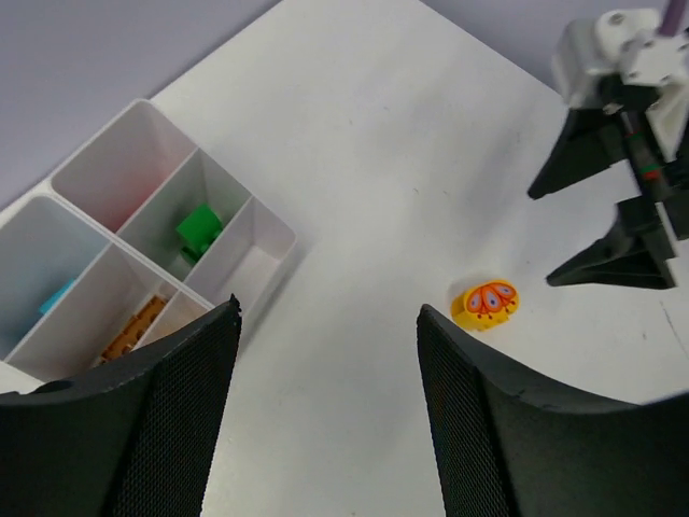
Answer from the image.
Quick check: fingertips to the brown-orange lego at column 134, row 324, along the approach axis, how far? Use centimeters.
9.9
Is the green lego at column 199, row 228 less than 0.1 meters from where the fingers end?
nope
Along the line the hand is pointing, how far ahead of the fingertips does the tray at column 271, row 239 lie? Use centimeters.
18.2
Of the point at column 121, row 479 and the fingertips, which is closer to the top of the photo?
the fingertips
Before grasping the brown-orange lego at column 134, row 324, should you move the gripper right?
nope
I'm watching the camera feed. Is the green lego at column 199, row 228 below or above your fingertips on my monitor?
above
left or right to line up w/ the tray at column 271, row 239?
left
